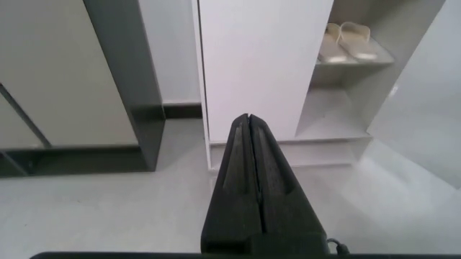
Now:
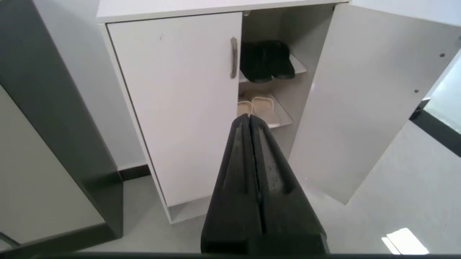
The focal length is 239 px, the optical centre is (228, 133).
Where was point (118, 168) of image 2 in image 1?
[163, 101]
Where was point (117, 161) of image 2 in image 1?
[163, 94]
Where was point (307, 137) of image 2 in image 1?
[420, 73]
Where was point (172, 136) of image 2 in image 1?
[237, 20]
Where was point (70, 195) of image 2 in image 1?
[104, 88]
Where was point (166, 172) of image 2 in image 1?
[219, 84]
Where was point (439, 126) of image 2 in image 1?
out of view
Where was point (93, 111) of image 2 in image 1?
[148, 16]
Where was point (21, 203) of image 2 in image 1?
[52, 85]
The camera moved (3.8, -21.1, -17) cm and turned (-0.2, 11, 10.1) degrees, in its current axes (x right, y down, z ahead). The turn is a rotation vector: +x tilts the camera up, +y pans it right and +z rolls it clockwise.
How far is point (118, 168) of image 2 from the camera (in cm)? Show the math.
Match in image 1: (163, 101)
Lens distortion: small
With the camera's turn undone = (163, 101) rotated by (0.2, -11, -10.1) degrees = (105, 115)
Disparity in y = 115 - 168 = -53 px
Pixels from centre = 115 - 133 = -18 px
Depth = (focal length * move down - pixels from centre * move ahead) / disparity = (239 * (-21.1) - (-18) * (-17)) / (-53) = (-5042.9 - 306) / (-53) = -5348.9 / (-53) = 100.9 cm
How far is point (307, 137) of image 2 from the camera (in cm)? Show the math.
Match in image 1: (420, 73)
Lens distortion: small
With the camera's turn undone = (420, 73) rotated by (0.2, -11, -10.1) degrees = (343, 54)
Disparity in y = 54 - 137 = -83 px
Pixels from centre = 54 - 133 = -79 px
Depth = (focal length * move down - pixels from centre * move ahead) / disparity = (239 * (-21.1) - (-79) * (-17)) / (-83) = (-5042.9 - 1343) / (-83) = -6385.9 / (-83) = 76.9 cm
